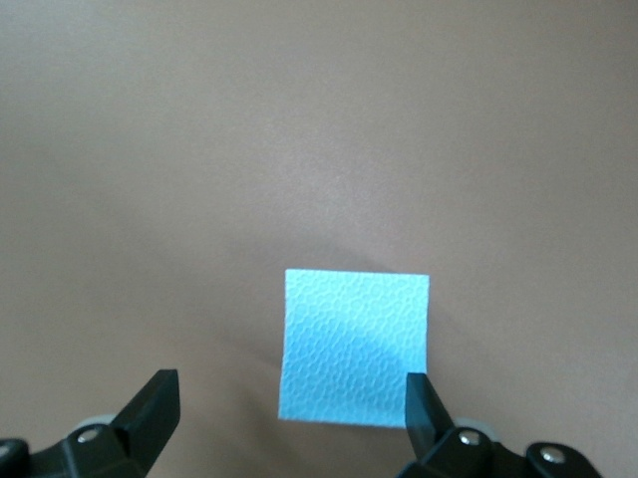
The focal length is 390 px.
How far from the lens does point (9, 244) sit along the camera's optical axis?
0.23 metres

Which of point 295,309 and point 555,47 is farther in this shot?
point 555,47

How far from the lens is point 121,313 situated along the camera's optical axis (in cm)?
22.2

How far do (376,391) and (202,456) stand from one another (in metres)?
0.12

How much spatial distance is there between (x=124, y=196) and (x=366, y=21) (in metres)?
0.18

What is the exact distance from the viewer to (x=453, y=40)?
23.0cm

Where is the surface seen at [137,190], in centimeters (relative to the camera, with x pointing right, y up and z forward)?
(-11.1, 3.0, 23.0)

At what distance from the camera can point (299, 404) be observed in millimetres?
150

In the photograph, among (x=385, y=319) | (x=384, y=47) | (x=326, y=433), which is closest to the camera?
(x=385, y=319)

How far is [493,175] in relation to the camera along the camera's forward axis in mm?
219

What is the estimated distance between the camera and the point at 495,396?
20.5 cm

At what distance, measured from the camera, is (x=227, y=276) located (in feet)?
0.72

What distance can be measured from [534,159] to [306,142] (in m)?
0.13

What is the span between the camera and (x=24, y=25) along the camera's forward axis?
0.25 m

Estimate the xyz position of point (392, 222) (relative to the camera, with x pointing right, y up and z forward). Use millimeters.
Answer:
(40, 10, 219)

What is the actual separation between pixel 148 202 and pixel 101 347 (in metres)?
0.09

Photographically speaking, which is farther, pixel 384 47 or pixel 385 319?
pixel 384 47
